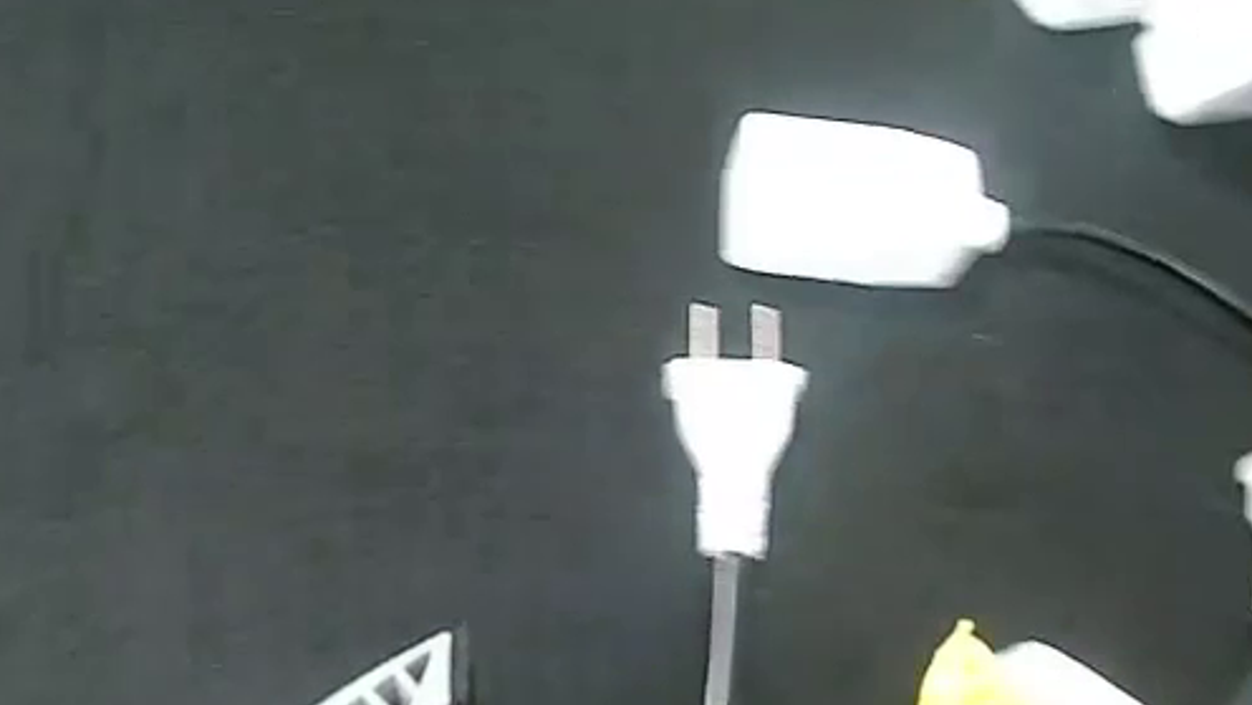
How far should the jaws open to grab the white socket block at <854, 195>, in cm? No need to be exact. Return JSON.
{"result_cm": 3}

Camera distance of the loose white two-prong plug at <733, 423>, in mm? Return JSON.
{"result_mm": 223}

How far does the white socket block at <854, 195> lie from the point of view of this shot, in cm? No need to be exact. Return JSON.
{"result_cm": 24}

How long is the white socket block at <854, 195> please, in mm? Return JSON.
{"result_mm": 62}

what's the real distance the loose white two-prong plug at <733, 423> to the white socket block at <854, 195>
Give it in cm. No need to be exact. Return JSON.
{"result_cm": 6}

